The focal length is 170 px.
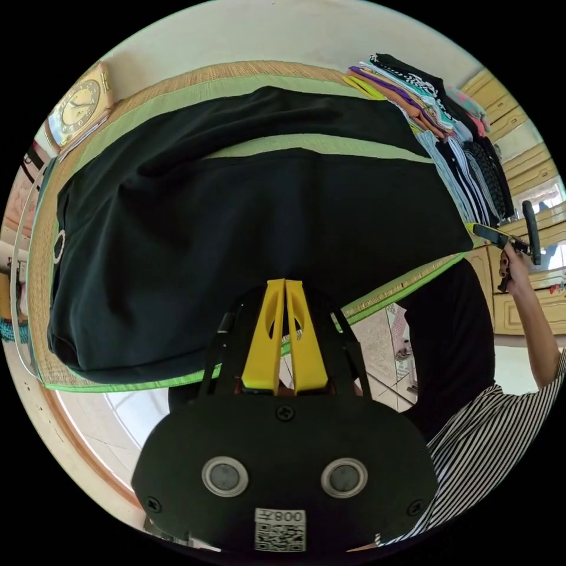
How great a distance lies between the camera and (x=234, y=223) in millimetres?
196

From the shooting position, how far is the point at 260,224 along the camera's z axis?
8.01 inches

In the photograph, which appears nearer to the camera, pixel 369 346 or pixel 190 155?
pixel 190 155

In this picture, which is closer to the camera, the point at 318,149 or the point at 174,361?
the point at 174,361

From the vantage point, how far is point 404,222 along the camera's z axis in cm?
25.1

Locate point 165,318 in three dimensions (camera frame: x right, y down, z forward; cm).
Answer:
(-14.6, 3.7, 17.0)

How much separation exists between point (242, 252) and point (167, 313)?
0.394ft

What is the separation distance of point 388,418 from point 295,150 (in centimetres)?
31.4

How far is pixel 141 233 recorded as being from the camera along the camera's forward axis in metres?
0.163

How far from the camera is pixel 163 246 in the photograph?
0.174 m

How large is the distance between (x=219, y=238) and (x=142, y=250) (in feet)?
0.360

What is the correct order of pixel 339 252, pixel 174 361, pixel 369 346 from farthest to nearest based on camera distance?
pixel 369 346, pixel 339 252, pixel 174 361

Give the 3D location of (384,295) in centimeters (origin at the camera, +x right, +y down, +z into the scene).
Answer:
(15.5, 1.2, 23.0)

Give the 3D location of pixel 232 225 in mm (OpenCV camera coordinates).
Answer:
(-66, -79, 195)

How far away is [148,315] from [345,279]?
0.266 metres

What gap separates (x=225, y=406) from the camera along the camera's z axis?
4.7 cm

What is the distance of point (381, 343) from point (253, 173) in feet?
3.473

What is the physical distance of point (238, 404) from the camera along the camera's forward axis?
49 mm

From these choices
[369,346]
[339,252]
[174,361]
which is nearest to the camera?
[174,361]

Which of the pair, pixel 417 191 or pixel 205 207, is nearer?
pixel 205 207

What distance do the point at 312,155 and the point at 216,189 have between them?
0.164 metres

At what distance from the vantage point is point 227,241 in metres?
0.192

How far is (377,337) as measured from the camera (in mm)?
877
